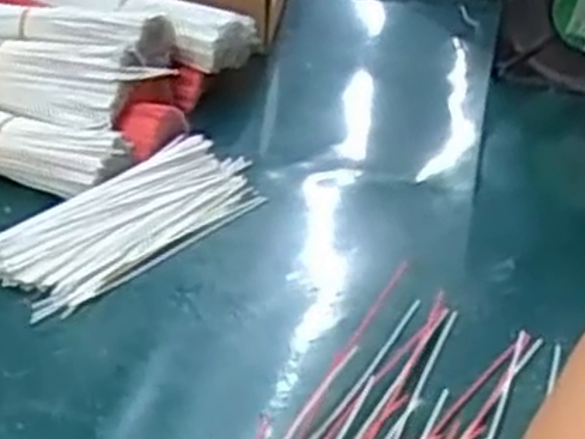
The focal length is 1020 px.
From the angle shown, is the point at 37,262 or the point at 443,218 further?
the point at 443,218

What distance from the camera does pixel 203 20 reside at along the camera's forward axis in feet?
2.111

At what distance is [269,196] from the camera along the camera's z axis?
56.0 centimetres

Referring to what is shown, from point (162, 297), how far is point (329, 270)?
0.285ft

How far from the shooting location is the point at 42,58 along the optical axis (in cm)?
57.1

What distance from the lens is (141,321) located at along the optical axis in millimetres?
451

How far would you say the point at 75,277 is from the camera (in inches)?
18.54

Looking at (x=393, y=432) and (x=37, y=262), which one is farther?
(x=37, y=262)

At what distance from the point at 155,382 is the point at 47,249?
0.326ft

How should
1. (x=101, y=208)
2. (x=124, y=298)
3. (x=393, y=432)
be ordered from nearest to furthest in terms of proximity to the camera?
(x=393, y=432), (x=124, y=298), (x=101, y=208)

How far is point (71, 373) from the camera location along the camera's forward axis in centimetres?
41.3

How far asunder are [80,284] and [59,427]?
96mm

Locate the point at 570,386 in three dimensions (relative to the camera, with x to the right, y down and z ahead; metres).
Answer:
(0.091, 0.055, 0.345)

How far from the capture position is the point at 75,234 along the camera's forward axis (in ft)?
1.622

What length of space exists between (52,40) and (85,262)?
0.161 metres

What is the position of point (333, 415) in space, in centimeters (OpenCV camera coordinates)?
(1.6, 7.6, 39.5)

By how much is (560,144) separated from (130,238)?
33.4 cm

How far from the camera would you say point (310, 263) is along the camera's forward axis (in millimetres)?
511

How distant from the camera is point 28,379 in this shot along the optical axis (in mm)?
407

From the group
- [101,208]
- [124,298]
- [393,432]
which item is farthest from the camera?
[101,208]

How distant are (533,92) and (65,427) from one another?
433 millimetres

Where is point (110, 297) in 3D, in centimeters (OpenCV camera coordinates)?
(-8.4, 3.6, 46.7)
